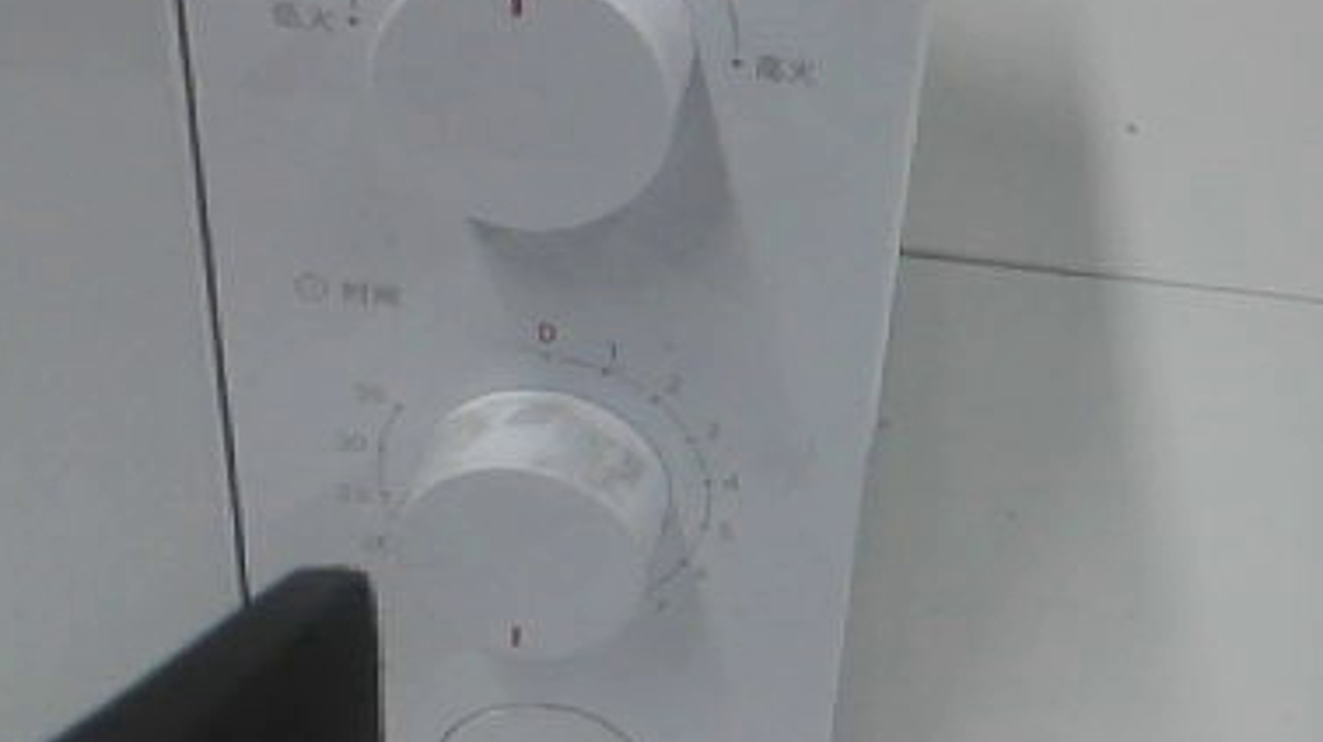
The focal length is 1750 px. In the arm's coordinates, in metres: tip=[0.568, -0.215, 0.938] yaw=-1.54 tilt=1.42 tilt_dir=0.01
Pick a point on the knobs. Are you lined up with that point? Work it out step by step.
Knobs: at (519, 71)
Where the gripper would land if lowered vertically: below the picture
Offset right in the picture ≈ -0.045 m
Offset up in the picture ≈ 0.100 m
Picture right, in the arm's axes = (cos(yaw), sin(yaw)) = (cos(-1.54), sin(-1.54)) = (0.031, -1.000)
Picture up, in the arm's axes = (-sin(yaw), cos(yaw)) = (1.000, 0.031)
Move = offset right × picture right + offset up × picture up = -0.045 × (0.031, -1.000) + 0.100 × (1.000, 0.031) = (0.099, 0.048) m
Target = tip + move = (0.568, -0.215) + (0.099, 0.048) = (0.667, -0.167) m
Length of the move = √(0.099² + 0.048²) = 0.110 m
Lined up (within 0.02 m)? 0.110 ≥ 0.02, so no
